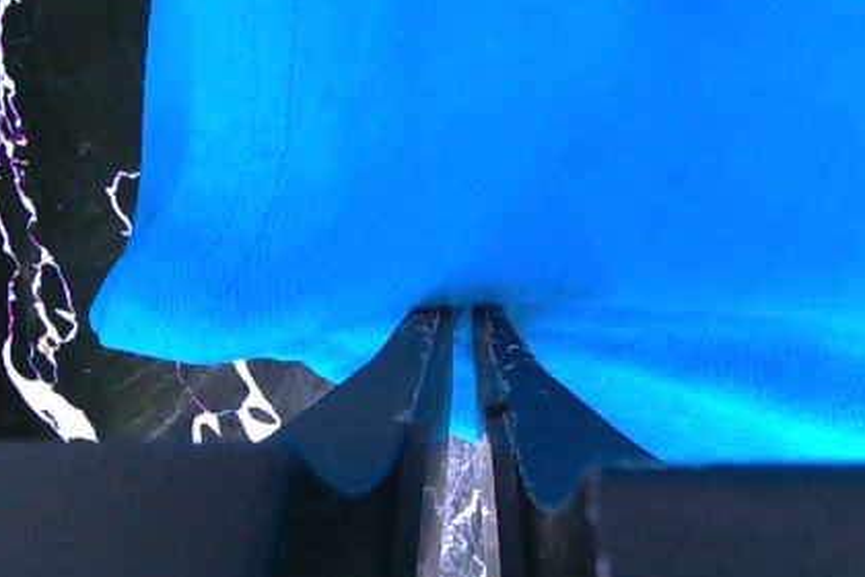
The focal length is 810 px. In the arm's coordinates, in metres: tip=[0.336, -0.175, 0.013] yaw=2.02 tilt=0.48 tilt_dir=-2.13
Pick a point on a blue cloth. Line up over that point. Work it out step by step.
Blue cloth: at (697, 42)
Going straight down, the gripper lands at: (462, 324)
Offset right in the image ≈ 0.035 m
Offset up in the image ≈ 0.055 m
Image right, in the arm's axes = (cos(yaw), sin(yaw)) = (cos(2.02), sin(2.02)) = (-0.434, 0.901)
Image up, in the arm's axes = (-sin(yaw), cos(yaw)) = (-0.901, -0.434)
Move = offset right · image right + offset up · image up = 0.035 · (-0.434, 0.901) + 0.055 · (-0.901, -0.434) = (-0.065, 0.008) m
Target = tip + move = (0.336, -0.175) + (-0.065, 0.008) = (0.271, -0.167) m
Length of the move = √((-0.065)² + 0.008²) = 0.065 m
Lined up before moving (within 0.02 m)? 0.065 ≥ 0.02, so no
